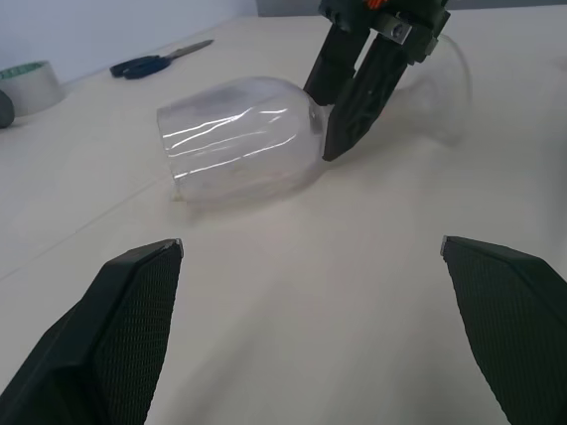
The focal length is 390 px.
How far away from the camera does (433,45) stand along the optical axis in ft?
0.686

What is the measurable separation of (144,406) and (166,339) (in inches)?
0.65

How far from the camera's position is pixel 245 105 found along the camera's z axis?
225 millimetres

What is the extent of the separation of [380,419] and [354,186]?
0.146 m

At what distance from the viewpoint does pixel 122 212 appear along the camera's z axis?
26.3cm

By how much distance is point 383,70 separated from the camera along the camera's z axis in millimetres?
209

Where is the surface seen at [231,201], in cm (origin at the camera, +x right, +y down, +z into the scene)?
(-3.2, -0.7, 24.4)

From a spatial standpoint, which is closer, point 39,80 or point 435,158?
point 435,158

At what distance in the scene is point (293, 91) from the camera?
0.231 meters

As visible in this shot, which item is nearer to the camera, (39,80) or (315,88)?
(315,88)

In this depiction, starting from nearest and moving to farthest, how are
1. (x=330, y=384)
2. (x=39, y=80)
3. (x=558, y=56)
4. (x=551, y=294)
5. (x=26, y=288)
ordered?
(x=551, y=294) → (x=330, y=384) → (x=26, y=288) → (x=558, y=56) → (x=39, y=80)

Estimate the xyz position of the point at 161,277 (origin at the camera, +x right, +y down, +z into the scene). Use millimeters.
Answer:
(-27, 14, 86)

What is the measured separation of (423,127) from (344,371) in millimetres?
202

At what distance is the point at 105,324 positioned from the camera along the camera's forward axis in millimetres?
61

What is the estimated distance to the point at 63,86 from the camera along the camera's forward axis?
0.589m

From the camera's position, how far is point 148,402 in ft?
0.249

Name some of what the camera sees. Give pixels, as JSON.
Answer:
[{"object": "wine glass", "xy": [253, 144]}]
